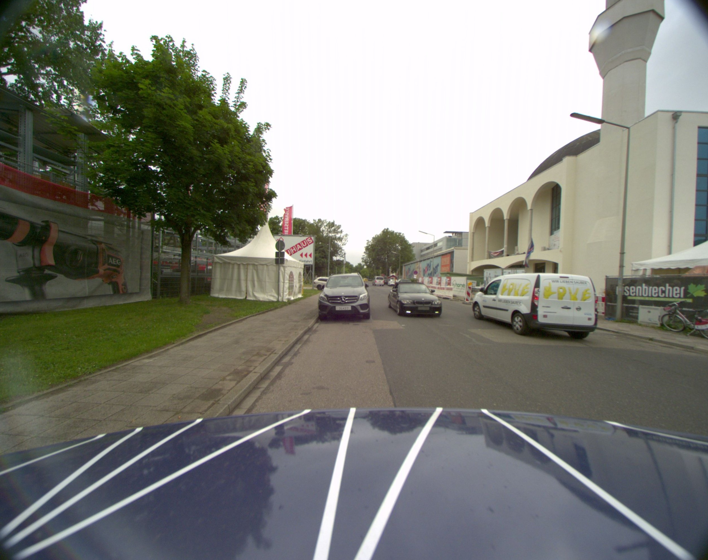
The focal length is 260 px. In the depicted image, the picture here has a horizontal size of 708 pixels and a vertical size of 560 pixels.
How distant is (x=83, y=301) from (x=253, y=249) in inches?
291

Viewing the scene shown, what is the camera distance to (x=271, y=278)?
45.1 ft

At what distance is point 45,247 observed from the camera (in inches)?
287

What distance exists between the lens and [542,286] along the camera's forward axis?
651 cm

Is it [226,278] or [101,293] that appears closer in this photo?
[101,293]

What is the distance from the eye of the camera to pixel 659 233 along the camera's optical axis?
15.0m

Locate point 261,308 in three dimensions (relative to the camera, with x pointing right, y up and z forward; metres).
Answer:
(-4.12, -1.29, 11.43)

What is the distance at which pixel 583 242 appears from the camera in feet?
64.1

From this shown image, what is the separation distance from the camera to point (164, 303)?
441 inches

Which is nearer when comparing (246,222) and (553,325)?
(553,325)

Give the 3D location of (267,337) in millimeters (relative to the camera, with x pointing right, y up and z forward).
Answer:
(-2304, -1533, 6818)

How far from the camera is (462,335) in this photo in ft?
24.6

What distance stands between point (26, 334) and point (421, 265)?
66620mm

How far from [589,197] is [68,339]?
2847 cm

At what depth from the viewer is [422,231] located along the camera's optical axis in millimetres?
38373

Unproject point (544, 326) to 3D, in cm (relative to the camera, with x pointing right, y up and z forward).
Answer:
(465, -113, 624)

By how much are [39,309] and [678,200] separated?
29267 mm

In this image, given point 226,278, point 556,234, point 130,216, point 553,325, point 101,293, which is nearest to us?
point 553,325

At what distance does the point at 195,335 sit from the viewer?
6432mm

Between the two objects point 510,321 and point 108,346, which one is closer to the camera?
point 108,346

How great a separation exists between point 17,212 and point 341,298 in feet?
29.4

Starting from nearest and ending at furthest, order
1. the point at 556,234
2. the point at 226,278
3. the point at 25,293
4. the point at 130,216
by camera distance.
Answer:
the point at 25,293 < the point at 130,216 < the point at 226,278 < the point at 556,234

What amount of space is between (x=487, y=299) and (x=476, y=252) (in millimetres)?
31853
